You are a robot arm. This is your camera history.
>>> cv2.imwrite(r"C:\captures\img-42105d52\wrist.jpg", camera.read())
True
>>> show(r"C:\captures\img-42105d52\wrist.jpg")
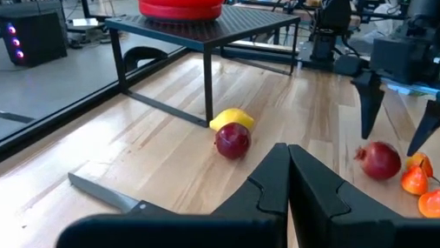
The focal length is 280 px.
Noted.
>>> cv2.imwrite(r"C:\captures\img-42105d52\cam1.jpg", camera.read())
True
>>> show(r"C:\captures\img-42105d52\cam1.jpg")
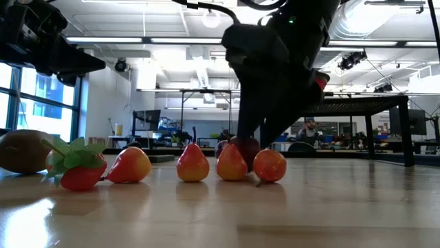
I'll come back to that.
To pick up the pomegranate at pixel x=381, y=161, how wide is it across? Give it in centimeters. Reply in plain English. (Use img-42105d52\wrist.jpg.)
4.7 centimeters or so.
